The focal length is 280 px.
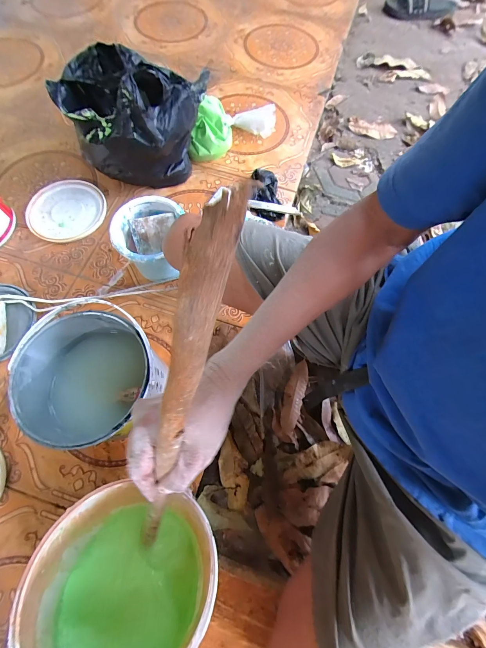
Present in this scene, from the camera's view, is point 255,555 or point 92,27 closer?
point 255,555

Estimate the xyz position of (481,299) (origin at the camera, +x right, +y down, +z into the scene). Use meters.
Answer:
(0.185, -0.019, 0.217)

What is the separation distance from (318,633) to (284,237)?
1.620 ft

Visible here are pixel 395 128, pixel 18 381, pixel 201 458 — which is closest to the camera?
pixel 201 458

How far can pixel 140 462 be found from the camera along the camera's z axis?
0.735ft

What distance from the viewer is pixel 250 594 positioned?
443mm

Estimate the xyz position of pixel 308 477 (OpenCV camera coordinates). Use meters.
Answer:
(0.122, 0.284, 0.516)

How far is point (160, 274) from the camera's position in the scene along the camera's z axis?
597 millimetres

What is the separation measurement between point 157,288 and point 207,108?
1.568ft

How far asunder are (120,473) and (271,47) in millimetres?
1329

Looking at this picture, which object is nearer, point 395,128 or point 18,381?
point 18,381

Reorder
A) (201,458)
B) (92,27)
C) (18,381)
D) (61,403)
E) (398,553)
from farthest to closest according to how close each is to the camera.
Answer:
(92,27) > (61,403) > (18,381) > (398,553) > (201,458)

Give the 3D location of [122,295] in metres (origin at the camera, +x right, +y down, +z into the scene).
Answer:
(-0.258, -0.061, 0.596)

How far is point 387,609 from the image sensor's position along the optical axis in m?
0.301

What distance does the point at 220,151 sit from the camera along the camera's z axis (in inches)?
29.16

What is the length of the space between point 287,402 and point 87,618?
0.424 meters

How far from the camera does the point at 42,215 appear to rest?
2.200 ft

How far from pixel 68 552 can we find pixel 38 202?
2.385ft

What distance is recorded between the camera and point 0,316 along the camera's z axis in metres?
0.567

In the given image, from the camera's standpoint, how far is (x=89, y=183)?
711 mm

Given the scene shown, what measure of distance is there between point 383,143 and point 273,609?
1.130 meters

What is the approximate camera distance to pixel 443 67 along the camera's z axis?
0.994 metres
